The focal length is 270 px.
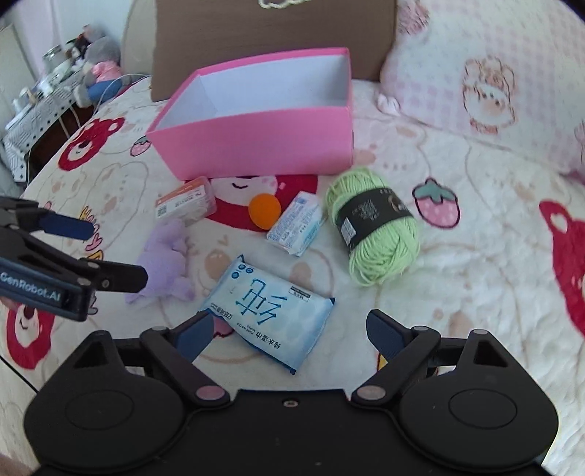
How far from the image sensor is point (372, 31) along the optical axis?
1.189 feet

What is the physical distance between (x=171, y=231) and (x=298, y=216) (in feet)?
0.512

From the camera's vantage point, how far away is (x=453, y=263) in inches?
10.41

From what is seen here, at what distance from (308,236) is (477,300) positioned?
0.204m

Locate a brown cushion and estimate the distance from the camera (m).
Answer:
[274,33], 0.416 m

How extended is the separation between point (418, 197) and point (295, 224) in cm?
16.3

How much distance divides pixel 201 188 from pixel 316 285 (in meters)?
0.204

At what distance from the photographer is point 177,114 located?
38.6 centimetres

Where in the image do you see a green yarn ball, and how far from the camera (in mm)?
(376, 223), 237 mm

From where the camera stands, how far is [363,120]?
1.341ft

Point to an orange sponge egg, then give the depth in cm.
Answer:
(263, 210), 32.1 cm

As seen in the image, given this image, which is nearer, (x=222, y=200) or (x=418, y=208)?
(x=418, y=208)

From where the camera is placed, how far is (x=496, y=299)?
9.09 inches

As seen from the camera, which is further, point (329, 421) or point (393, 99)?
point (393, 99)

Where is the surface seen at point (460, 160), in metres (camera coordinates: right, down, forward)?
(0.254, -0.137, 0.331)

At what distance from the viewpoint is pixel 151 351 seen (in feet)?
0.240

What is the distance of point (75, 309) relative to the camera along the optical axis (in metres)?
0.094

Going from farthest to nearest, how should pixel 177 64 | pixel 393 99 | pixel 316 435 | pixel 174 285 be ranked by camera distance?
pixel 177 64
pixel 393 99
pixel 174 285
pixel 316 435

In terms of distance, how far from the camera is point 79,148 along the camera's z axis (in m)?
0.565

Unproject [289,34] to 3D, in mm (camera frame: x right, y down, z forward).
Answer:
(0, -431, 410)

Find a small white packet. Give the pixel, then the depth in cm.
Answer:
(295, 224), 30.9 cm

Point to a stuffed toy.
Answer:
[98,66]

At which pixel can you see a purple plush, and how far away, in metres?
(164, 264), 0.288 metres
